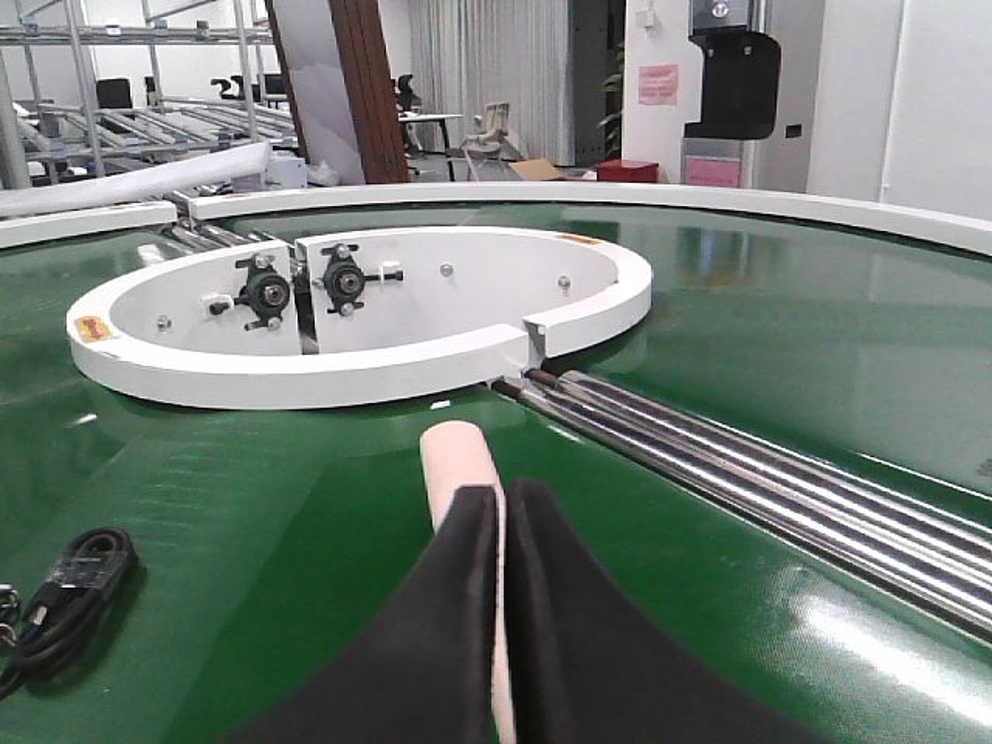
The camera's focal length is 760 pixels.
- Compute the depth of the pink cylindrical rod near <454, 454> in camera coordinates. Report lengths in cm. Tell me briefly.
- I'd say 42 centimetres.
